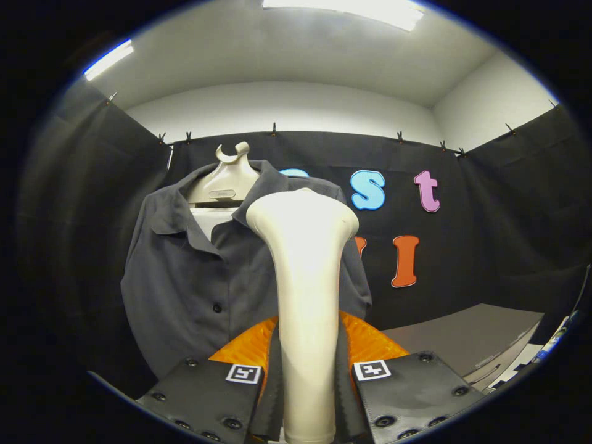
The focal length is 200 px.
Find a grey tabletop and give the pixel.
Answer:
(463,339)

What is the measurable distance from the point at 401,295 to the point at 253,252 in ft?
3.357

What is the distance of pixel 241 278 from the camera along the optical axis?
11.38 inches

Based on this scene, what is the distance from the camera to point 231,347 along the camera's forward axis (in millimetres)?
82

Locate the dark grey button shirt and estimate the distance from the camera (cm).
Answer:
[185,283], 28.0 cm

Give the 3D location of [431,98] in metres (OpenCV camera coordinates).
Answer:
(1.668, -1.845, 1.626)

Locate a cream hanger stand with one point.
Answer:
(225, 178)

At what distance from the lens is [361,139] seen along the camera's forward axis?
3.864ft

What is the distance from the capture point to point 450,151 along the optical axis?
3.883 ft

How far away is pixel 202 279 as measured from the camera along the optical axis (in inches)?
11.17

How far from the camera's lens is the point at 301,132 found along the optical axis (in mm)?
1177

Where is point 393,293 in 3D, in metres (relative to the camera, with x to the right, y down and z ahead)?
(0.537, 0.453, 0.967)

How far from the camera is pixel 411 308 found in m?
0.943

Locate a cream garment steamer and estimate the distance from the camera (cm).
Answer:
(306, 290), 10.9 cm

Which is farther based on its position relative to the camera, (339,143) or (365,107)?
(365,107)

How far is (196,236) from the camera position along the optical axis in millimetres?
288

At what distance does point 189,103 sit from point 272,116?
1.048m

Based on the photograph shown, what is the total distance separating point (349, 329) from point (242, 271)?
22.3 centimetres

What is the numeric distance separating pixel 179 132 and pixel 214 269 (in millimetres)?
1863

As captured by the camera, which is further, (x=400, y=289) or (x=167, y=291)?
(x=400, y=289)
